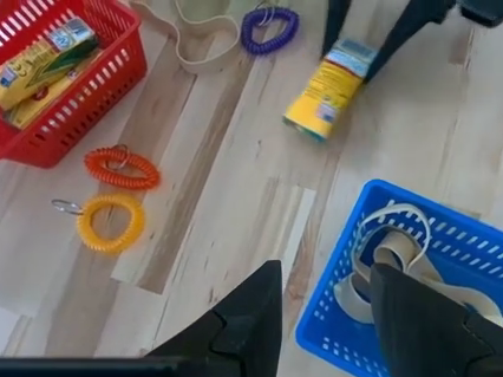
A scanner reads this picture one horizontal line at a time, beginning with the top line. Which of the yellow coil @ (111, 247) or the orange coil @ (98, 160) does it reach first?
[A] the yellow coil
[B] the orange coil
B

Suppose a haze effect is added that grows stronger toward the bottom of the picture; which of the orange coil @ (98, 160) or the yellow coil @ (111, 247) looks hazier?
[A] the orange coil
[B] the yellow coil
B

Suppose a hand presses on the camera-view left side of the orange coil @ (98, 160) and shoves it sideways; will the orange coil @ (98, 160) go toward the gripper or away from the gripper?
[A] toward the gripper
[B] away from the gripper
A

